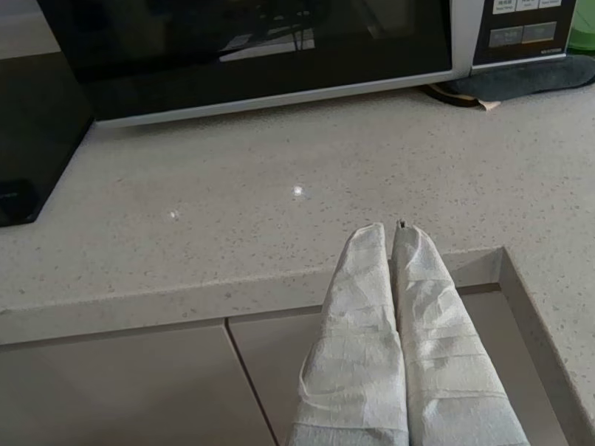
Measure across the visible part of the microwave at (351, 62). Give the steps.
Physical size ≈ 43.5 cm
Edge pixels: (69, 62), (517, 62)
Size in pixels = 517 − 69 = 448 px
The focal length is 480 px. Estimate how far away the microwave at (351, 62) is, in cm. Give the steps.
Depth = focal length × physical size ÷ size in pixels = 480 × 43.5 ÷ 448 = 46.6 cm
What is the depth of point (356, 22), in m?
0.440
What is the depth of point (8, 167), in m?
0.484
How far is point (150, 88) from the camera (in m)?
0.457
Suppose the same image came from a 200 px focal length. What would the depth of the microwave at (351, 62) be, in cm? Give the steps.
Depth = focal length × physical size ÷ size in pixels = 200 × 43.5 ÷ 448 = 19.4 cm
